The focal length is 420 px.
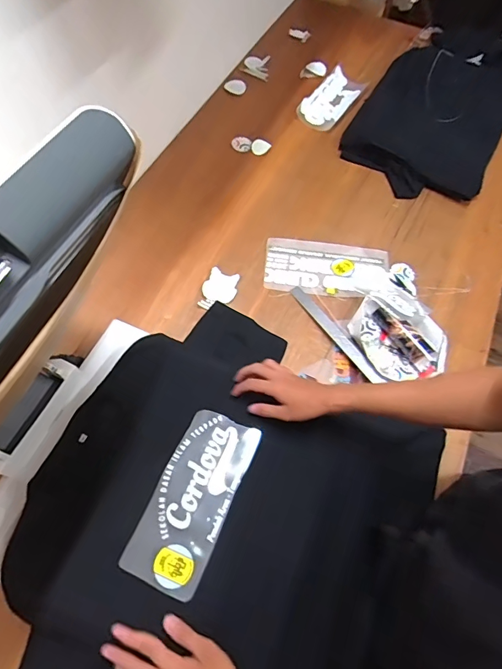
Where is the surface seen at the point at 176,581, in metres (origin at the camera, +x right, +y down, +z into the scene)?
(-0.100, 0.334, 0.570)

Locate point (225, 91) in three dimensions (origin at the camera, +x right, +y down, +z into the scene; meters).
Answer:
(-0.073, -0.711, 1.217)

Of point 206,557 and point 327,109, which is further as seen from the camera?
point 327,109

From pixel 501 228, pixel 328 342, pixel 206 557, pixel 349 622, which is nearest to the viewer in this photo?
pixel 206 557

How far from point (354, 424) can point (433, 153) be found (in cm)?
94.4

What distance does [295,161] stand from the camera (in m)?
1.14

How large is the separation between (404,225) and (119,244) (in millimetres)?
715

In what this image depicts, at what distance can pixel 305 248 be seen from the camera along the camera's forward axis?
38.21 inches

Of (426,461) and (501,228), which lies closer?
(426,461)

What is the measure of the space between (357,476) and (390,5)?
1.64 metres

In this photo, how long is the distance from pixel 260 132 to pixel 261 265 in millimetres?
518

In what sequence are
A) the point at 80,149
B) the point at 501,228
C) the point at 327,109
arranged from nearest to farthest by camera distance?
the point at 80,149, the point at 501,228, the point at 327,109

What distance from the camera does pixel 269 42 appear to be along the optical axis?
4.398 feet

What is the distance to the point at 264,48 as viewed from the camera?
1334mm

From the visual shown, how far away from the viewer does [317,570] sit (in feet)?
2.30

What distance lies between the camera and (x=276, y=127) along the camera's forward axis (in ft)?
4.07

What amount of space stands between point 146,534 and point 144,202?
29.37 inches

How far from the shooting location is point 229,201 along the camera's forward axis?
1.11 m

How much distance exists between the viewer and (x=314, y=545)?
716 mm

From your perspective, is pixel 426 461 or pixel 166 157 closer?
pixel 426 461

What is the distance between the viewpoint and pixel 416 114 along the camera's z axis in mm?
1191

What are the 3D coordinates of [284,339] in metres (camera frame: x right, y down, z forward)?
(0.069, 0.010, 0.863)

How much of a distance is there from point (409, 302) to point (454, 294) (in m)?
0.15
